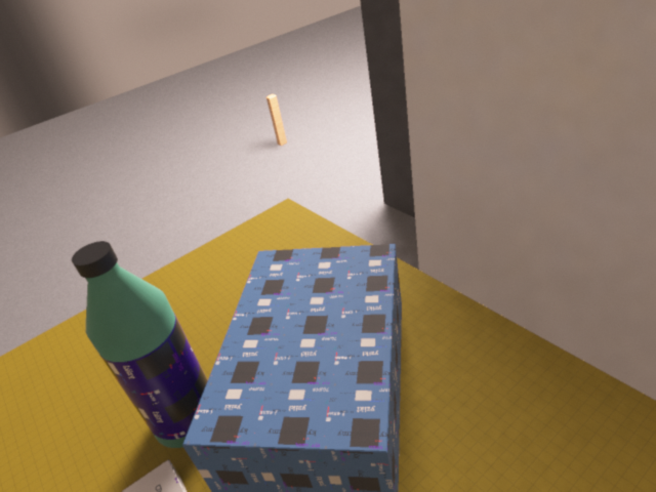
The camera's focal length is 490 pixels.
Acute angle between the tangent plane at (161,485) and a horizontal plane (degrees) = 0
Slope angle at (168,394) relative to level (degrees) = 90
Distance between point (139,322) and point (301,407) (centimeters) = 14.6
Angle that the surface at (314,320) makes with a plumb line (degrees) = 90
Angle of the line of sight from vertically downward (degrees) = 54
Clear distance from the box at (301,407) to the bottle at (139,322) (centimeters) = 2.8
